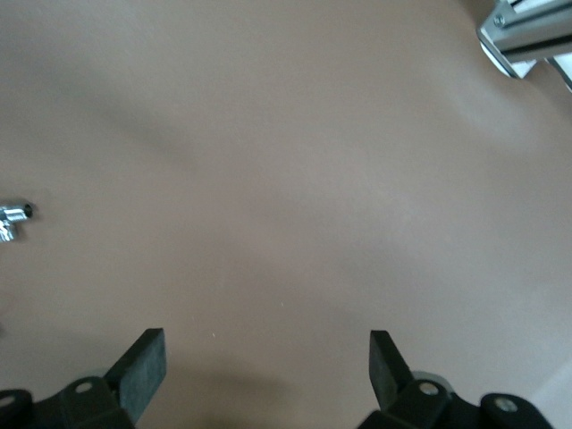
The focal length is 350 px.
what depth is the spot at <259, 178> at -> Close to 39.5 cm.
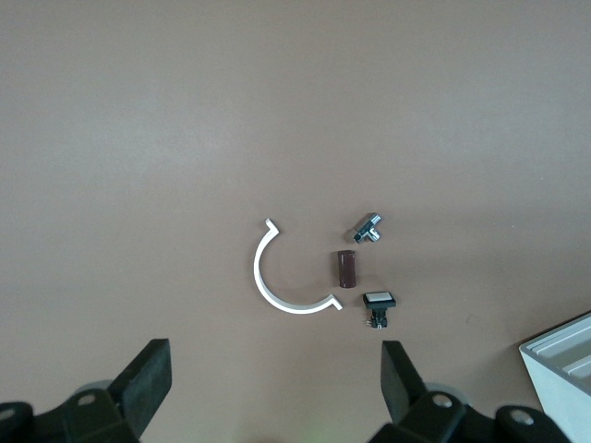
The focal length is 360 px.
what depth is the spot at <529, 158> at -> Close to 62.0 cm.
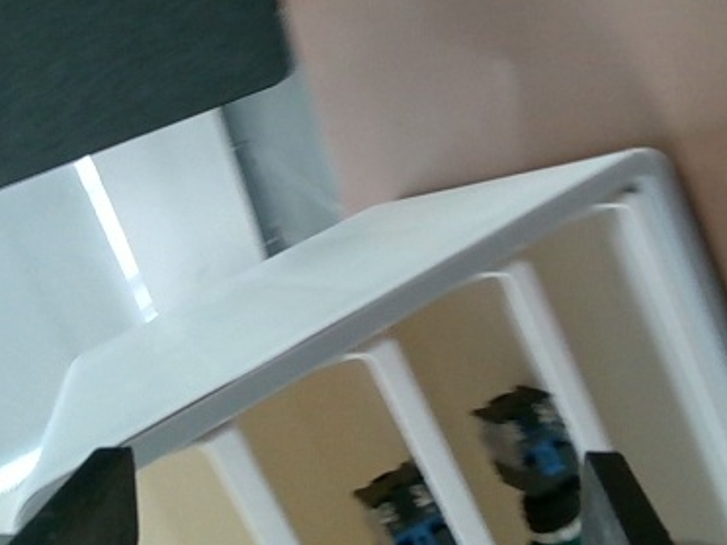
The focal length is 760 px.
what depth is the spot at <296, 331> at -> Close to 29.1 cm.
